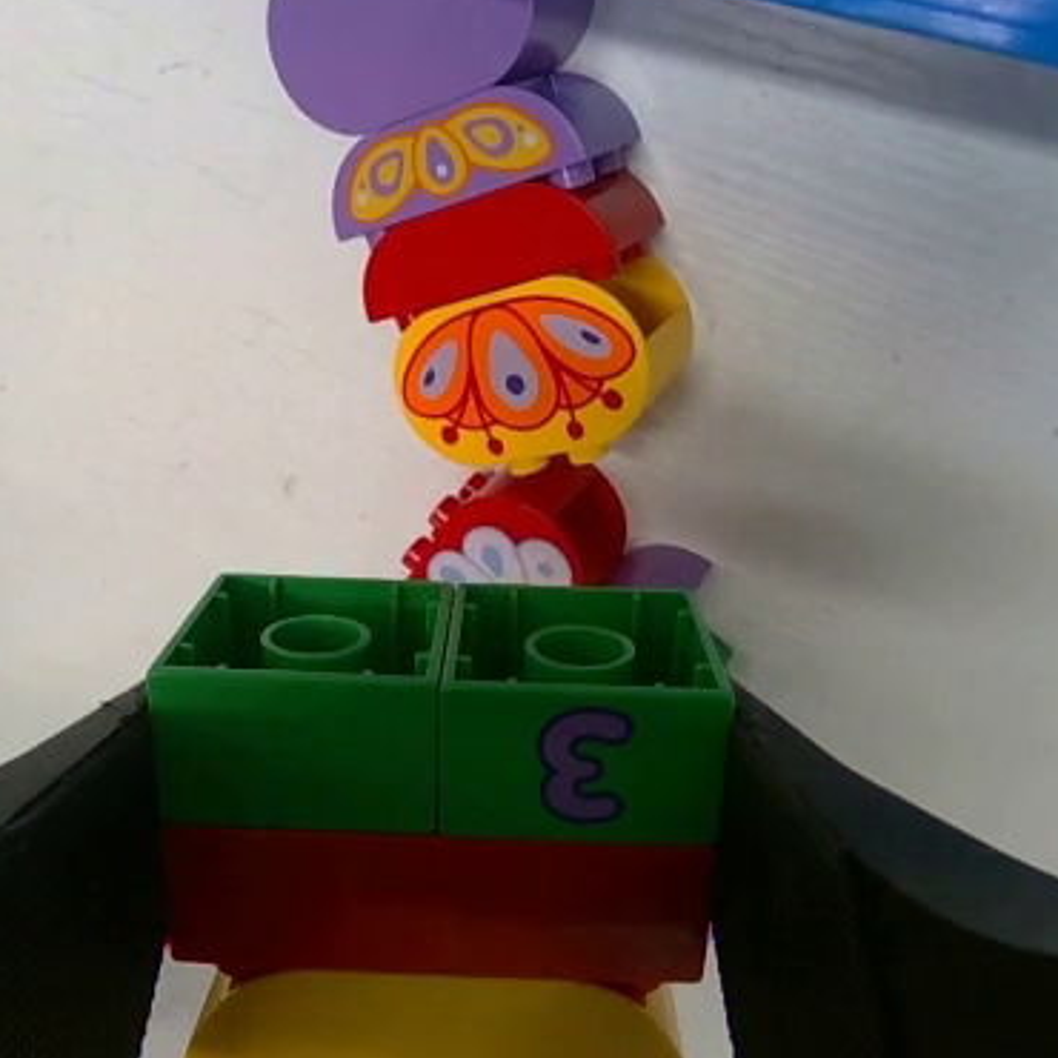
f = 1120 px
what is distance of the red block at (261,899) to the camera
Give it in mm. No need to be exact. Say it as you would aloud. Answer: one hundred twenty-nine millimetres
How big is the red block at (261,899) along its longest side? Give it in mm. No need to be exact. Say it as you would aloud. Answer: sixty-two millimetres
